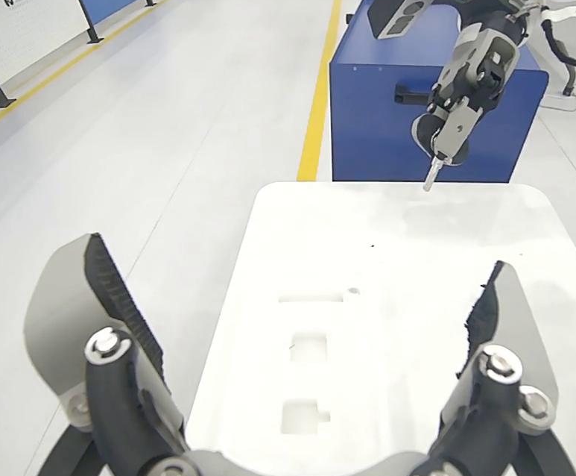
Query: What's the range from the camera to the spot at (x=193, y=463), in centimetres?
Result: 6.2
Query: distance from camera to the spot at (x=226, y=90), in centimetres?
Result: 263.8
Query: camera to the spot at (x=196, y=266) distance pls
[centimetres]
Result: 147.1
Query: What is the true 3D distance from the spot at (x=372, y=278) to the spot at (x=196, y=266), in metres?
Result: 1.023
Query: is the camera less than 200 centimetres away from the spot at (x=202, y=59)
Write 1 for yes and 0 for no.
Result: 0
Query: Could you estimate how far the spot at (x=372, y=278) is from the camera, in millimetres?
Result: 587
